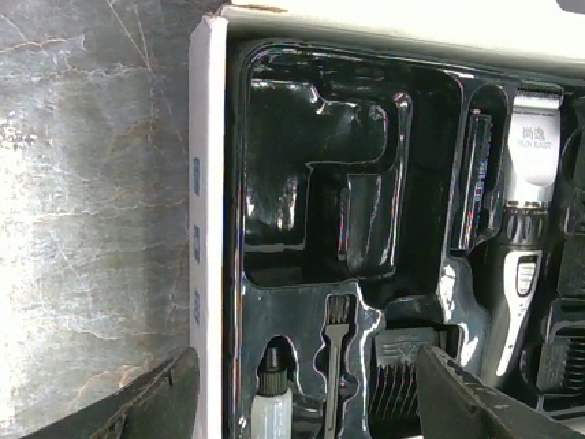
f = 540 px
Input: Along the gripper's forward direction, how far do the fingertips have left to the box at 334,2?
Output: 128 millimetres
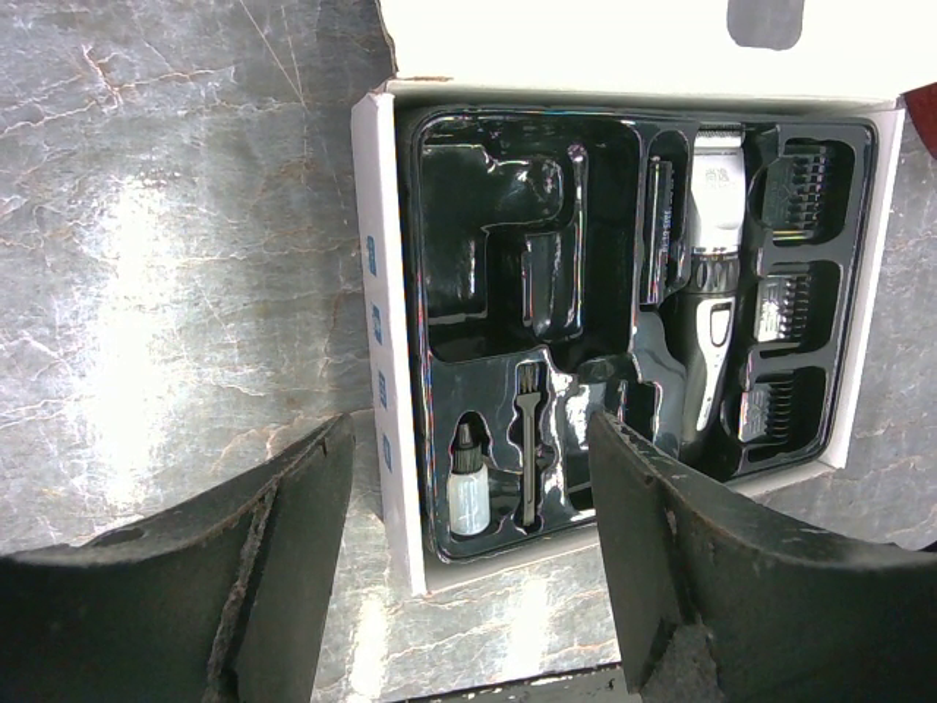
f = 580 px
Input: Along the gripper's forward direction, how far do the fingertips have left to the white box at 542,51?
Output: 137 millimetres
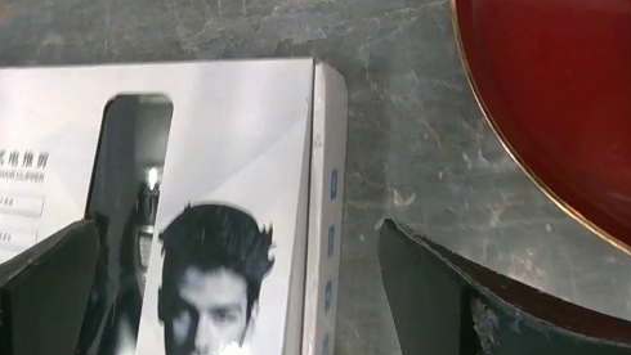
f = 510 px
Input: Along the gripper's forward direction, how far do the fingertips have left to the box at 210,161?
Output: 81 millimetres
